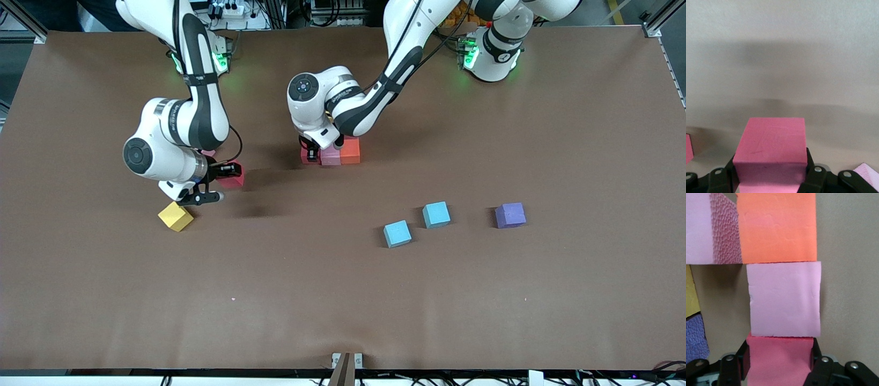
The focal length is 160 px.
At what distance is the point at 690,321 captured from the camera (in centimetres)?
18.3

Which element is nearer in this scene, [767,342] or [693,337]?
[767,342]

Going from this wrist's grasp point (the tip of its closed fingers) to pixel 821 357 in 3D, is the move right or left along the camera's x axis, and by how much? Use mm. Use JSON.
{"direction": "right", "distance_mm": 31}

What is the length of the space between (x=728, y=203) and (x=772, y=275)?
81 millimetres

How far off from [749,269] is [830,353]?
0.144 metres

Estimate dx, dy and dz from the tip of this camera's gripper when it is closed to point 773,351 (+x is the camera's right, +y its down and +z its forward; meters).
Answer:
(-0.006, -0.011, -0.030)

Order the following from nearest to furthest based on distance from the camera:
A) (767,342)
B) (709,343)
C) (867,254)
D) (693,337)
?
(767,342) → (867,254) → (693,337) → (709,343)

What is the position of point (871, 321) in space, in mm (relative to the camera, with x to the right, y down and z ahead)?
(104, 38, 177)

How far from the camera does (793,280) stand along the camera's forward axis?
0.119 meters

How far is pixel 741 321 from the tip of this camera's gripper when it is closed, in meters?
0.065

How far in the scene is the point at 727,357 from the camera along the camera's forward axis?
11.7cm

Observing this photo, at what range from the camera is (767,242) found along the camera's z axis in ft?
0.387

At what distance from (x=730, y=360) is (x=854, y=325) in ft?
0.461

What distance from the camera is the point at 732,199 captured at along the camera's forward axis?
174 millimetres

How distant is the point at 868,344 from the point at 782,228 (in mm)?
167

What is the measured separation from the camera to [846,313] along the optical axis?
179 mm

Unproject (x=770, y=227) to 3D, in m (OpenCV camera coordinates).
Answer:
(-0.009, -0.045, 0.115)

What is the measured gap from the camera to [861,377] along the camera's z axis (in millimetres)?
91

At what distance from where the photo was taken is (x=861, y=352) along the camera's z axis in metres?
0.184

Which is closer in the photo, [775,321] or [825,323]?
[775,321]

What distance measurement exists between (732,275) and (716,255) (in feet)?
0.202

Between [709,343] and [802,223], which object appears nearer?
[802,223]

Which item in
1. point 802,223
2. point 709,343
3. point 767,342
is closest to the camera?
point 802,223

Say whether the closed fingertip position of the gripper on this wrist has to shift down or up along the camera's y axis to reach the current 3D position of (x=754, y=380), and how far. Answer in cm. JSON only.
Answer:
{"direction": "down", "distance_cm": 1.8}

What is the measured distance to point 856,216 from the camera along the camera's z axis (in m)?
0.160

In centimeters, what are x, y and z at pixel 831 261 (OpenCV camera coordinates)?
(5.5, -3.1, 17.1)

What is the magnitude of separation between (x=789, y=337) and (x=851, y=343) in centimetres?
9.8
